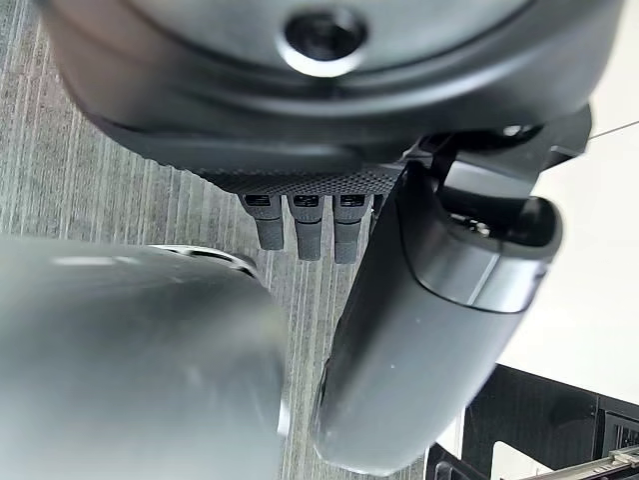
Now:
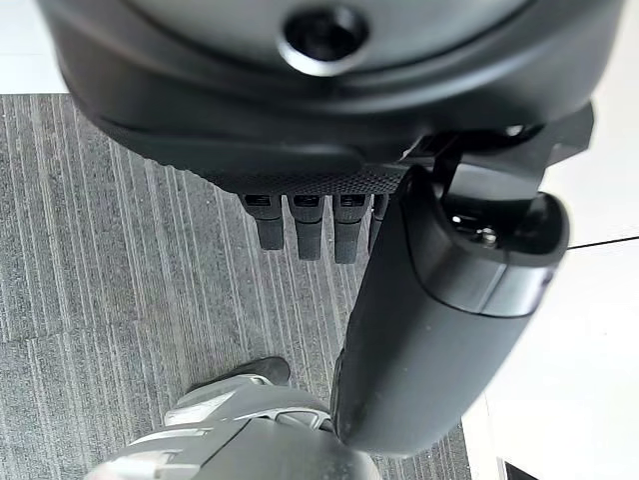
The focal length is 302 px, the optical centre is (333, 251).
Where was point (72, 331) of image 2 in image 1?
hidden
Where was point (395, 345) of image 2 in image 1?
on the gripper
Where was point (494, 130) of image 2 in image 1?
on the gripper
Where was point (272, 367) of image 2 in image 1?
hidden
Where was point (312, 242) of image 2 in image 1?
on the gripper
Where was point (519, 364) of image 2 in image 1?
hidden
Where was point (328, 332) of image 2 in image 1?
hidden
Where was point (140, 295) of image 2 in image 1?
hidden
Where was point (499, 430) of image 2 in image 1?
hidden
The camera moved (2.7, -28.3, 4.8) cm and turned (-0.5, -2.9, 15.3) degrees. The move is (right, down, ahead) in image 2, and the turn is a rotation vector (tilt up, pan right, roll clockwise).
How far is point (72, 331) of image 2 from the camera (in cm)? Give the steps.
In image 1: hidden, so can't triangulate
Depth ≈ 50.8 cm
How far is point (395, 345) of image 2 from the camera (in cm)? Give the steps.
In image 1: it moves with the camera, so can't triangulate
Depth ≈ 6.7 cm
